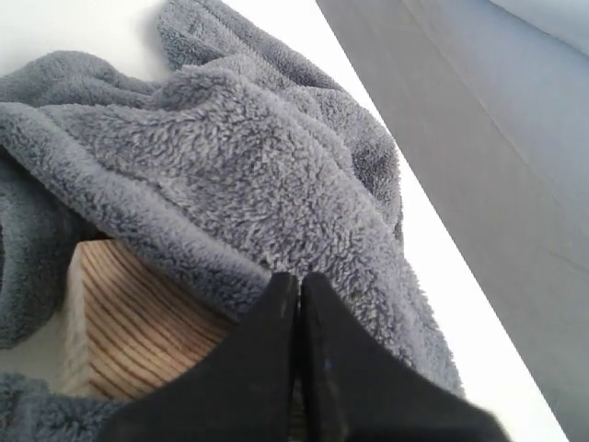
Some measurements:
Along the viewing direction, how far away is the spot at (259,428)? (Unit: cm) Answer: 5.1 cm
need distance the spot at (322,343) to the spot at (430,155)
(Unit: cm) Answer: 77.8 cm
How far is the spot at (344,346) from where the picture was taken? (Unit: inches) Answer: 3.1 in
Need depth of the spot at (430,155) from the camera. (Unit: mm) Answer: 813 mm
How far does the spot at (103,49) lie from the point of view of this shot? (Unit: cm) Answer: 25.7 cm
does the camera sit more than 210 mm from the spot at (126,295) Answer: no
